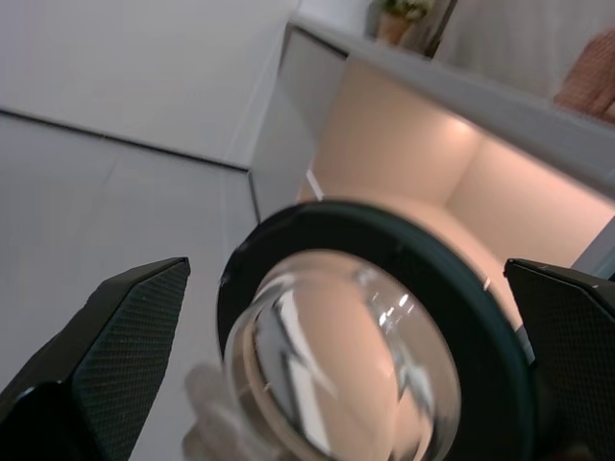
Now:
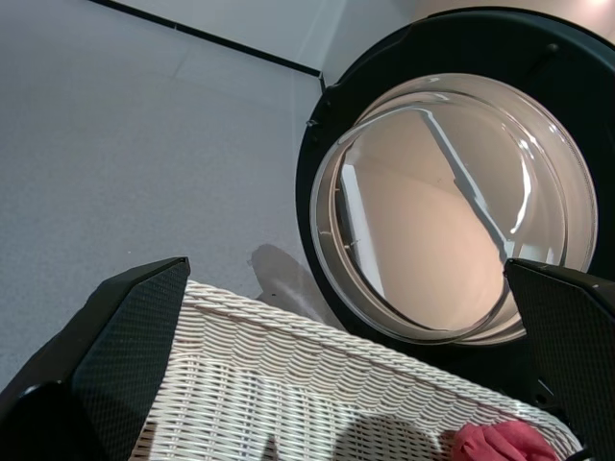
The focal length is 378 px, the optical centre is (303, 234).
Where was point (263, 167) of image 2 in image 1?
[194, 278]
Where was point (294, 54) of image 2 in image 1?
[222, 154]
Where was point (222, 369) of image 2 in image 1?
out of view
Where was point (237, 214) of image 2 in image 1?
hidden
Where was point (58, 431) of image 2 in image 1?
on the gripper
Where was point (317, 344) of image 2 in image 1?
out of view
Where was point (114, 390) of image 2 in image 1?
on the gripper
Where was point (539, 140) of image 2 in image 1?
[400, 318]
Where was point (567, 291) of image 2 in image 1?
on the gripper
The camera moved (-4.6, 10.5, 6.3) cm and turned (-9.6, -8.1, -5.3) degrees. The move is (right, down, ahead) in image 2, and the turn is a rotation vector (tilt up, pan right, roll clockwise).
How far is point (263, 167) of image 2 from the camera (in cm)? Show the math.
Match in image 1: (194, 278)
Lens distortion: small
Corrected for the turn = (194, 278) rotated by (9.6, 8.1, 5.3) degrees = (250, 207)
Parallax in y = 207 - 167 = 40 px
Pixels from centre = 207 - 234 = -27 px
Depth = (focal length × move down - pixels from centre × move ahead) / parallax = (378 × 10.5 - (-27) × 6.3) / 40 = (3969 - (-170.1)) / 40 = 4139.1 / 40 = 103.5 cm
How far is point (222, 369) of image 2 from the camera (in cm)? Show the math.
Match in image 1: out of view, so can't triangulate
Estimated depth ≈ 25.0 cm
